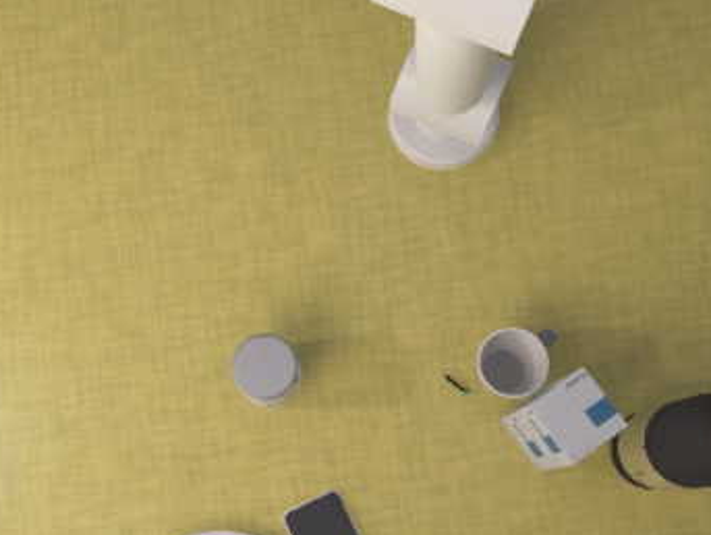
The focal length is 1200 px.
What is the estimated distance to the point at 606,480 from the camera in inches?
55.10

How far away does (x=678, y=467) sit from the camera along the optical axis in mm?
1170

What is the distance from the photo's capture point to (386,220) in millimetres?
1453

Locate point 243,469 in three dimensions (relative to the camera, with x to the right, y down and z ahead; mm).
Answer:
(-130, 235, 1393)

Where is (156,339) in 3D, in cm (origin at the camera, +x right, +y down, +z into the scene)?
(-23.7, 8.6, 142.1)

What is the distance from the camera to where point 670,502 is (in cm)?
139.6

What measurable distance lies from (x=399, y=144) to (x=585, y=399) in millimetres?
403

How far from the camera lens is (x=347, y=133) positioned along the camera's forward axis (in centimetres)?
147.3

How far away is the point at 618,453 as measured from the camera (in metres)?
1.365

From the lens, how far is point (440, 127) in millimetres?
1351

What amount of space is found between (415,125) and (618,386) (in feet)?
1.257

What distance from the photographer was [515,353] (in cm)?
141.8

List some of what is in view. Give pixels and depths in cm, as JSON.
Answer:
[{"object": "bottle", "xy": [687, 444], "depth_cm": 115.3}, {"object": "box", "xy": [564, 421], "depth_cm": 120.6}, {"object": "cup", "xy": [513, 363], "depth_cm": 141.9}]
